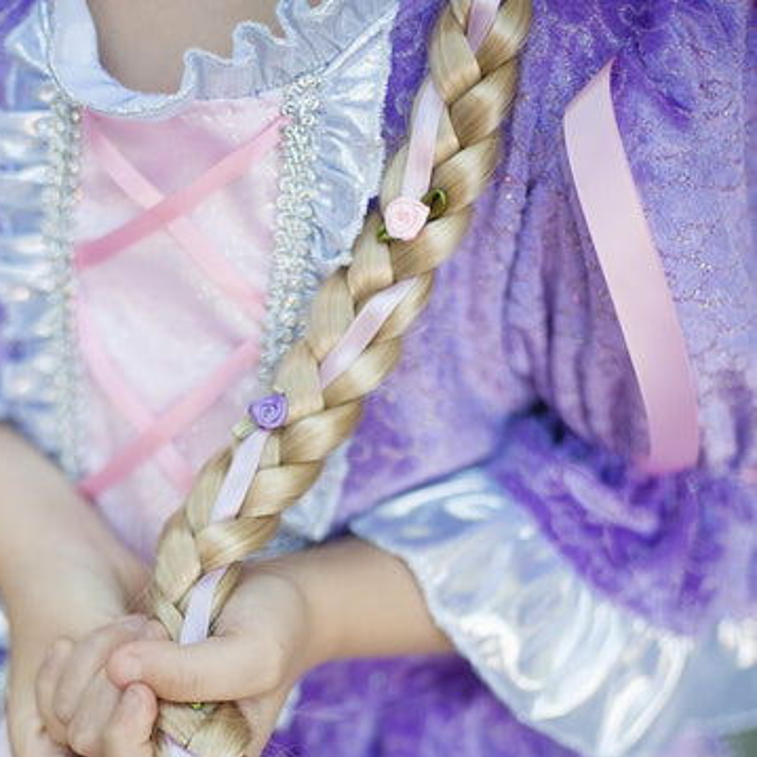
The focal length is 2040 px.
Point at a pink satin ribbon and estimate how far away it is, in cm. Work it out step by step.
Pixel: (633, 277)
Edges: (587, 87), (684, 467)
Size in pixels = √((684 - 587)² + (467 - 87)²) = 392 px
Real size ≈ 13.4 cm
Depth = focal length · real size / size in pixels = 2040 · 13.4 / 392 = 69.7 cm
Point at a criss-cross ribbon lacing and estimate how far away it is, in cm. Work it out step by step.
Pixel: (205, 260)
Edges: (180, 188), (180, 492)
Size in pixels = 492 - 188 = 304 px
Real size ≈ 11.3 cm
Depth = focal length · real size / size in pixels = 2040 · 11.3 / 304 = 75.8 cm
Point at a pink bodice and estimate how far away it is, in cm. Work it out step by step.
Pixel: (171, 296)
Edges: (138, 549), (201, 102)
Size in pixels = √((201 - 138)² + (549 - 102)²) = 451 px
Real size ≈ 16.9 cm
Depth = focal length · real size / size in pixels = 2040 · 16.9 / 451 = 76.4 cm
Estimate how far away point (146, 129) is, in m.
0.737
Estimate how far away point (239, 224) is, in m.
0.745
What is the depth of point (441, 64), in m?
0.685
